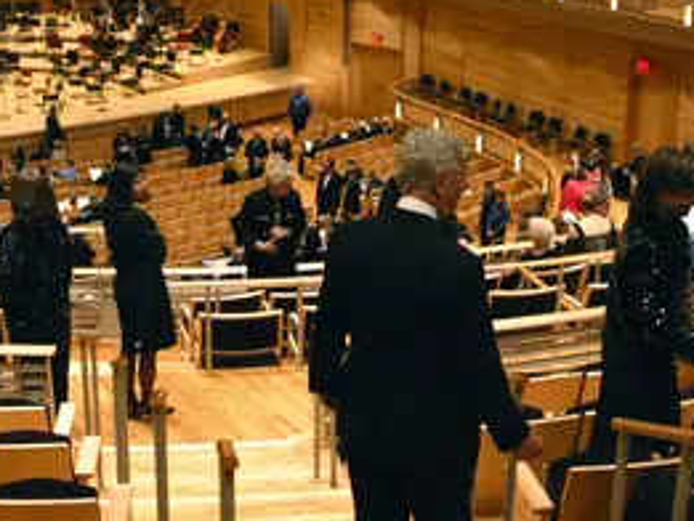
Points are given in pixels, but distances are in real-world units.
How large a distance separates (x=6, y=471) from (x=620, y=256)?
244cm

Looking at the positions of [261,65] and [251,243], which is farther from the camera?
[261,65]

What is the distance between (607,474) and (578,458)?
361 mm

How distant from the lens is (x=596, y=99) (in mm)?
22861

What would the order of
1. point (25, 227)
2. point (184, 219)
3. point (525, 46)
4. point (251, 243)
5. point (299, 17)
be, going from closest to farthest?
point (25, 227), point (251, 243), point (184, 219), point (525, 46), point (299, 17)

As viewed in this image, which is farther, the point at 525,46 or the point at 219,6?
the point at 219,6

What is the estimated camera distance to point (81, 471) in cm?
489

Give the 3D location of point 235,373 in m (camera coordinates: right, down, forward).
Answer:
(-0.82, 0.82, 9.16)

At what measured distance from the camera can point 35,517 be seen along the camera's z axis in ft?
13.1

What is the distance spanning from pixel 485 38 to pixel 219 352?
17.0m

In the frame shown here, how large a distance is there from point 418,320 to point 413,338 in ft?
0.19

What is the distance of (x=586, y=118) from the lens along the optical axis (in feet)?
75.9

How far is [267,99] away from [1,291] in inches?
888

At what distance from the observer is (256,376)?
29.7 feet

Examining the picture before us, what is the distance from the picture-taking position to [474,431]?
385 cm

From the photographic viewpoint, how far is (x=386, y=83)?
2815 cm

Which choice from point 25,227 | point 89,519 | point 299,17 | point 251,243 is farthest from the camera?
point 299,17

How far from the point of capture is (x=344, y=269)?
372 centimetres

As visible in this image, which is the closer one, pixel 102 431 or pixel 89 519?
pixel 89 519

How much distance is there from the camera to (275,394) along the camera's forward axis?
8549 millimetres

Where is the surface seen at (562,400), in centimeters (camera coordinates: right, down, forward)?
(99, 64, 597)

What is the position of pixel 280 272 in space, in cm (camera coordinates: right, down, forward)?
(-58, 10, 1072)

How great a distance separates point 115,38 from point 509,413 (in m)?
27.4
